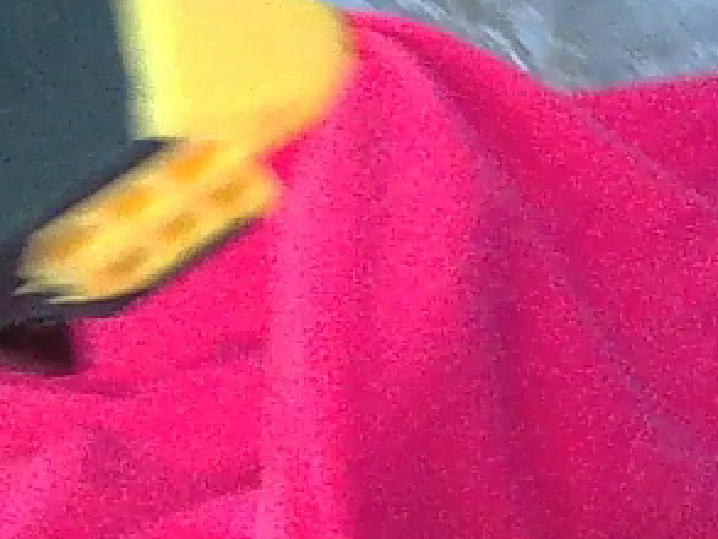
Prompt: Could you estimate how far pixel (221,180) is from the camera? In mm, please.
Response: 159 millimetres.

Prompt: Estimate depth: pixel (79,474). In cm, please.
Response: 36.9 centimetres.

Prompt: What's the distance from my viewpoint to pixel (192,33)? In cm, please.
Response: 14.6 centimetres.

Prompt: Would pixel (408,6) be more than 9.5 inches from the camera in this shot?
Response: Yep.

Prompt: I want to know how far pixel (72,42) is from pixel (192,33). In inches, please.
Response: 0.7 inches.

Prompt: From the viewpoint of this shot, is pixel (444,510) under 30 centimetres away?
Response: Yep.

